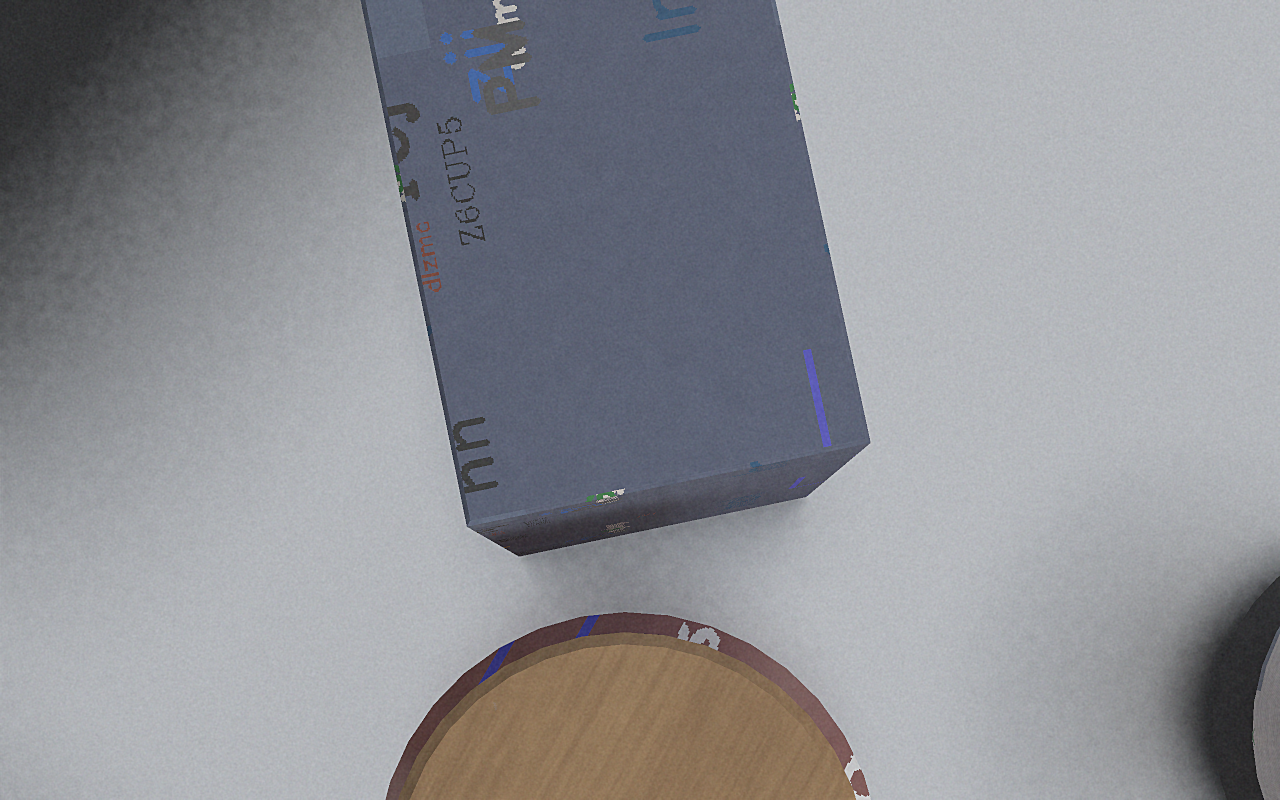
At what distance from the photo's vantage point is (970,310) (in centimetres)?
60.2

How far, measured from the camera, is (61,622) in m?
0.597

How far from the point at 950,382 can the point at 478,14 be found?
20.4 centimetres

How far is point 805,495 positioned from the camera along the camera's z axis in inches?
23.13

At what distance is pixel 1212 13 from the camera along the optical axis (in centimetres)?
60.8

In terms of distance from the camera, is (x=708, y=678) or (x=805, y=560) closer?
(x=708, y=678)

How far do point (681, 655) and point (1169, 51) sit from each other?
230 mm

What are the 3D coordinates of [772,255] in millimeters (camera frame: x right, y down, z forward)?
(21, -23, 427)

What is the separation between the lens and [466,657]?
0.596 metres

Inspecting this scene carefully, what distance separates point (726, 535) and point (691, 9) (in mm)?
192

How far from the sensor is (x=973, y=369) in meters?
0.601

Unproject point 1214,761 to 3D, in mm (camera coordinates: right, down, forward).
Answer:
(127, 80, 593)

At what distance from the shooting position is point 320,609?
59.7cm

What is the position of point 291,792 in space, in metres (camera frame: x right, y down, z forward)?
(-0.077, 0.087, 0.593)

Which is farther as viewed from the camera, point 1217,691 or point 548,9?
point 1217,691

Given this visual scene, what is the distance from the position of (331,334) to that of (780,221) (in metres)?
0.198

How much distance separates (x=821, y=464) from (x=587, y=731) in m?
0.062

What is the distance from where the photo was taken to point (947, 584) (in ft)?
1.958

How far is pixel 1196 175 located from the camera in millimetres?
604

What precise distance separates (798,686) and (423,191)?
111mm
